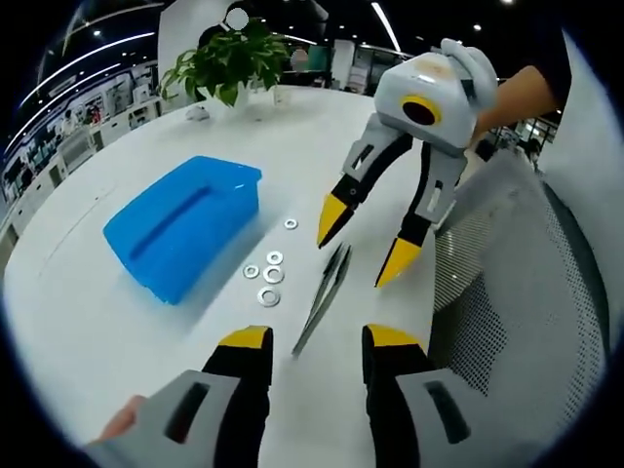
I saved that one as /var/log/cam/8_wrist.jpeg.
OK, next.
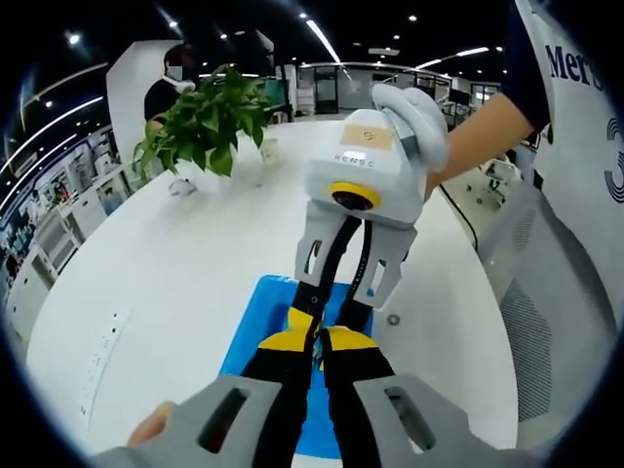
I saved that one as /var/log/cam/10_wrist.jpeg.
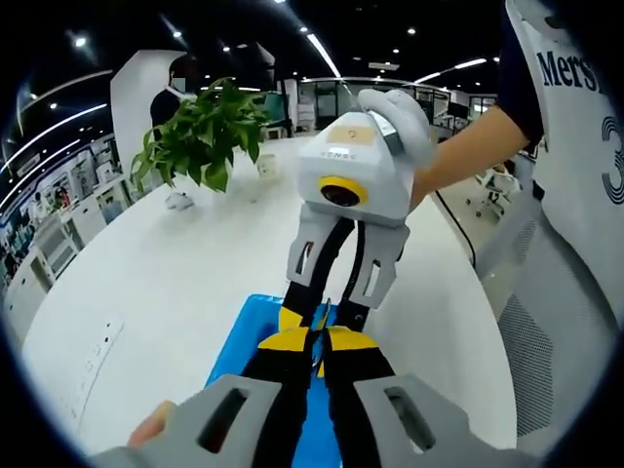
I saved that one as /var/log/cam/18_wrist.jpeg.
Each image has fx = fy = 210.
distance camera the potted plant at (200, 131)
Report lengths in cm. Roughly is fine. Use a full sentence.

From where the picture was taken, the potted plant at (200, 131) is about 34 centimetres away.

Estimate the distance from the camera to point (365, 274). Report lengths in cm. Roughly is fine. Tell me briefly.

Point (365, 274) is at a depth of 14 centimetres.

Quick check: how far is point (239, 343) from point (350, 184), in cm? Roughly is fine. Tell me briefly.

The estimated distance from point (350, 184) to point (239, 343) is 18 centimetres.

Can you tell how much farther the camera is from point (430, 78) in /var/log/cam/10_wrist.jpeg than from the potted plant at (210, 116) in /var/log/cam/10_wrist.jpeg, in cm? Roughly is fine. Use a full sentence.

The depth gap between the potted plant at (210, 116) in /var/log/cam/10_wrist.jpeg and the farther point (430, 78) in /var/log/cam/10_wrist.jpeg is 357 centimetres.

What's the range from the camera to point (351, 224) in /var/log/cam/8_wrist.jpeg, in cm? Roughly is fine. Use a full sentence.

The camera sees point (351, 224) in /var/log/cam/8_wrist.jpeg at a depth of 25 centimetres.

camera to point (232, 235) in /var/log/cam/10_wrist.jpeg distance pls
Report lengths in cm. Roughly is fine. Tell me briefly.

From the lens, point (232, 235) in /var/log/cam/10_wrist.jpeg is about 37 centimetres away.

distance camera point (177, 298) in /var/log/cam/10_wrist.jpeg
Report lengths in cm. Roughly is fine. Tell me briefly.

From the lens, point (177, 298) in /var/log/cam/10_wrist.jpeg is about 25 centimetres away.

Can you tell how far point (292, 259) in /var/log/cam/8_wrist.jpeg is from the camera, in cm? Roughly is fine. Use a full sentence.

The camera's distance to point (292, 259) in /var/log/cam/8_wrist.jpeg comes out to 20 centimetres.

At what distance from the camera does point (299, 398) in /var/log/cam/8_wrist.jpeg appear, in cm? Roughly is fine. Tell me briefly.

Point (299, 398) in /var/log/cam/8_wrist.jpeg lies at roughly 11 centimetres from the camera.

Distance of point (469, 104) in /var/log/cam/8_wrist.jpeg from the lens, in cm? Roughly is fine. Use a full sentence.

Along the camera's viewing axis, point (469, 104) in /var/log/cam/8_wrist.jpeg is 8 centimetres out.

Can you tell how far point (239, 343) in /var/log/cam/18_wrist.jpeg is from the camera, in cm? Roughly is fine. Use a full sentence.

The range from the camera to point (239, 343) in /var/log/cam/18_wrist.jpeg is 18 centimetres.

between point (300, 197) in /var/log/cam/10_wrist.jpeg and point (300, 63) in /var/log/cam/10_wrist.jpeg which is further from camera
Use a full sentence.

Out of point (300, 197) in /var/log/cam/10_wrist.jpeg and point (300, 63) in /var/log/cam/10_wrist.jpeg, the one further from the camera is point (300, 63) in /var/log/cam/10_wrist.jpeg.

